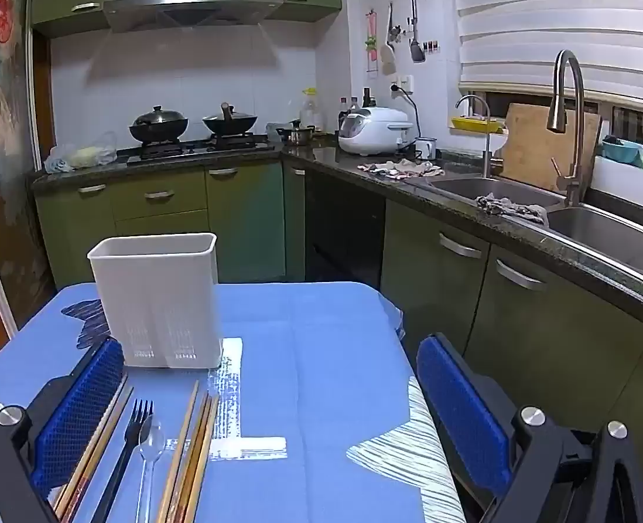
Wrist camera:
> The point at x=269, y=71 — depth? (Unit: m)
Depth: 2.1 metres.
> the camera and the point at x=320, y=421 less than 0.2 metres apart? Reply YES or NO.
NO.
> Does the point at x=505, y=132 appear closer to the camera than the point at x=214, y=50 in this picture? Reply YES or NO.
YES.
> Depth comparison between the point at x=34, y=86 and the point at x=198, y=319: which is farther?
The point at x=34, y=86 lies farther out.
